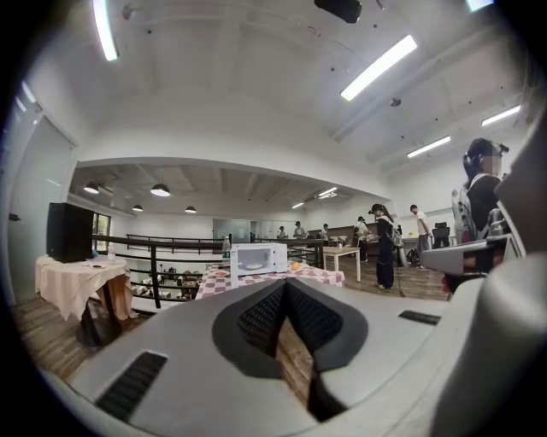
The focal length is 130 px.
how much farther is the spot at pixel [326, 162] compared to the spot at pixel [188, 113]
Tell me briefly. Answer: It's 1.04 m farther away.
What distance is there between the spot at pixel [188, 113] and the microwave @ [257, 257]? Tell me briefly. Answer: 2.53 m or so.
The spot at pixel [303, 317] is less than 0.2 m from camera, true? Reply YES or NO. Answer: YES
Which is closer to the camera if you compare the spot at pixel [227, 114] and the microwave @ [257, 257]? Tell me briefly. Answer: That would be the microwave @ [257, 257].
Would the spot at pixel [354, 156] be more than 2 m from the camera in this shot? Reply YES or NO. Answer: YES
